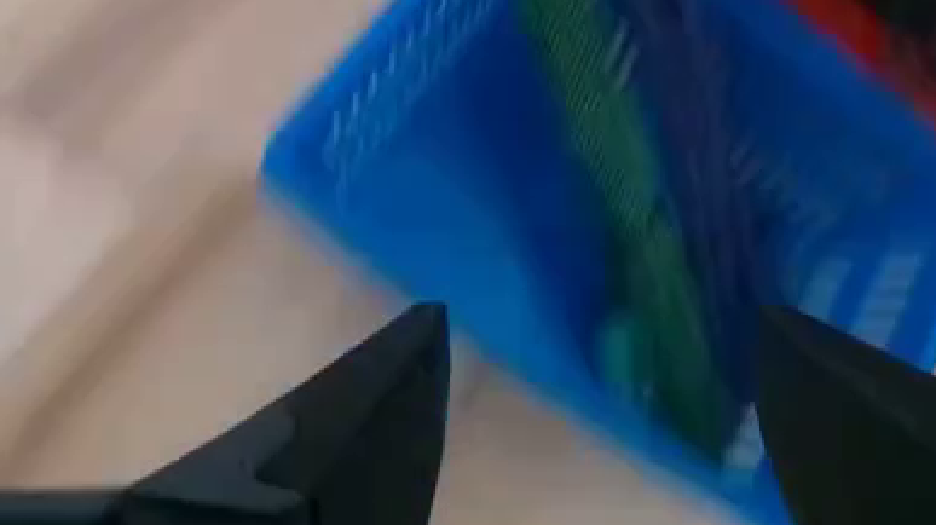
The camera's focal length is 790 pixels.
[request] Does the blue basket near (417, 158) lie to the right of the gripper in the frame?
A) Yes B) No
[reply] B) No
[request] Would a 300 mm advance of the gripper leave its fingertips short of the spot where they're even with the blue basket near (417, 158)?
A) No B) Yes
[reply] A) No
